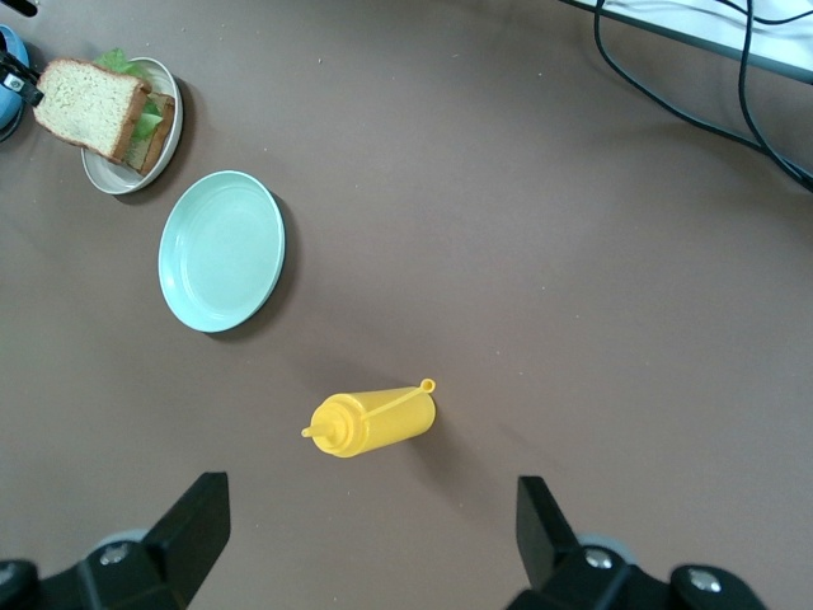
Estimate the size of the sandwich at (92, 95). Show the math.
Real size ≈ 20.0 cm
Edge pixels: (42, 73), (169, 130)
Apparent size = sqrt((169 - 42)^2 + (130 - 73)^2) = 139 px
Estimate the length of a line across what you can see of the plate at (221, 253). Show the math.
Real size ≈ 19.7 cm
Edge pixels: (221, 172), (221, 331)
Apparent size = 331 - 172 = 159 px
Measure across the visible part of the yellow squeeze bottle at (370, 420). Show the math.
Real size ≈ 4.5 cm
Edge pixels: (365, 392), (375, 448)
Apparent size = sqrt((375 - 365)^2 + (448 - 392)^2) = 57 px
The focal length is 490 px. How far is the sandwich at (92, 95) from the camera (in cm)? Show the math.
Distance = focal length * real size / apparent size = 490 * 20.0 / 139 = 70.5 cm
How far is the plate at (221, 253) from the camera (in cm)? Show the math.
Distance = focal length * real size / apparent size = 490 * 19.7 / 159 = 60.7 cm
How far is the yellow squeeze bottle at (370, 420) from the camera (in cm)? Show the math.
Distance = focal length * real size / apparent size = 490 * 4.5 / 57 = 38.7 cm
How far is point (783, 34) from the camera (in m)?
0.395
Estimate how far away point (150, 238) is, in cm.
68.2
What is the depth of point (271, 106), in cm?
61.5
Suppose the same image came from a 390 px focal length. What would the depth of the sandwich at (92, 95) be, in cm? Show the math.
Distance = focal length * real size / apparent size = 390 * 20.0 / 139 = 56.1 cm
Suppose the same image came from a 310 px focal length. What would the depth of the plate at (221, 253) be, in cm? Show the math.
Distance = focal length * real size / apparent size = 310 * 19.7 / 159 = 38.4 cm
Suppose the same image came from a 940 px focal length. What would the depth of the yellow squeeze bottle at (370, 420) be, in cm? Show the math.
Distance = focal length * real size / apparent size = 940 * 4.5 / 57 = 74.2 cm
